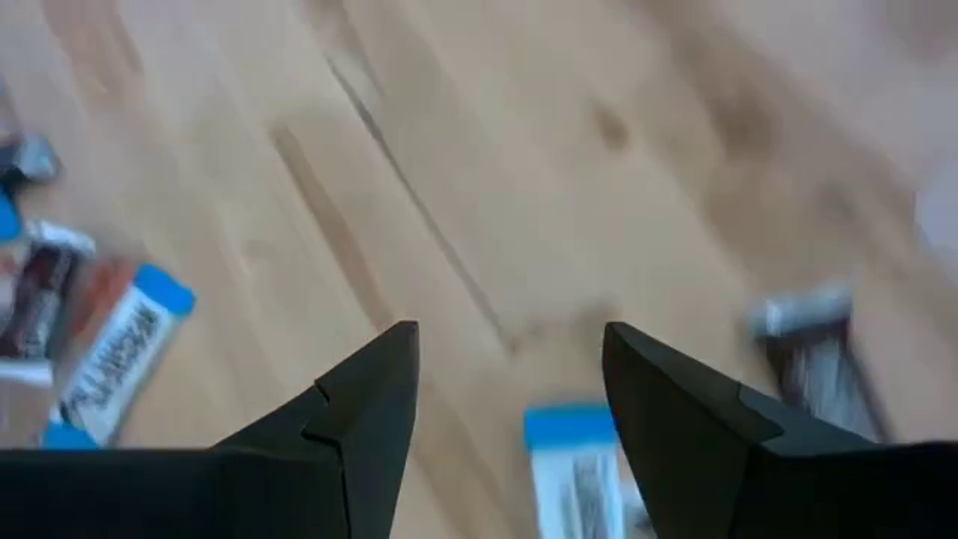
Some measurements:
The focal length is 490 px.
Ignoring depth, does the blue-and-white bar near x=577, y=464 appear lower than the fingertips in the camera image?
yes
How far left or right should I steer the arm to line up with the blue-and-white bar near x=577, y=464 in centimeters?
right: 2.4
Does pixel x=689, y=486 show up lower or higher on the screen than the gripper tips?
lower
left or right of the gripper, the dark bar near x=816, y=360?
right
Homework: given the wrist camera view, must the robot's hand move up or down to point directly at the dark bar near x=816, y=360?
down
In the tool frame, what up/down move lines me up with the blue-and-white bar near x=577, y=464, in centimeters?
down: 6.8
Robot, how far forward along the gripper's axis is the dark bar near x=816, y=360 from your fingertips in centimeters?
4.2
